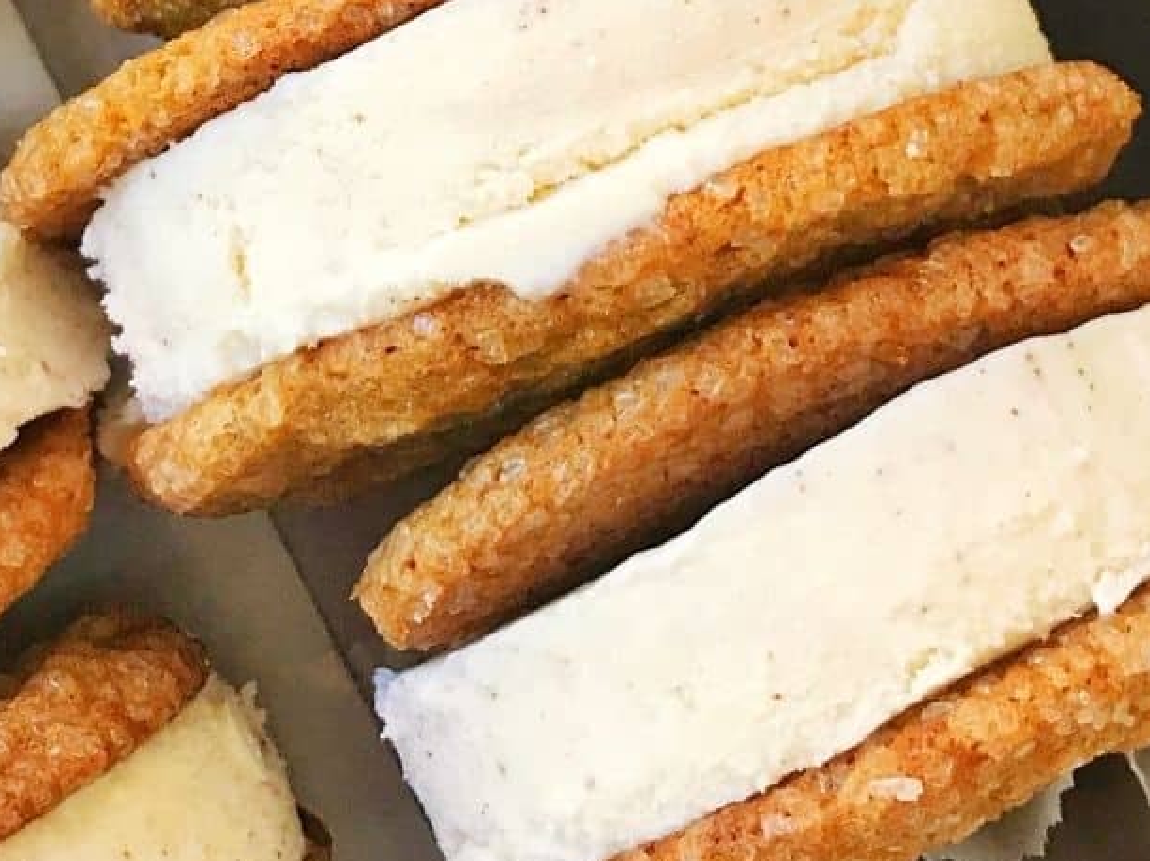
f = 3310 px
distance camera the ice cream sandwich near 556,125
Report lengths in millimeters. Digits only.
226
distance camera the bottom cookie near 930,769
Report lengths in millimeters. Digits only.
221
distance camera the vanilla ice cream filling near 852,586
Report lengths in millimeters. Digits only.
225
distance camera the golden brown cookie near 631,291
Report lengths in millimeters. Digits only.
225
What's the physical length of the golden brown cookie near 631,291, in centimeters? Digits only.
7.4
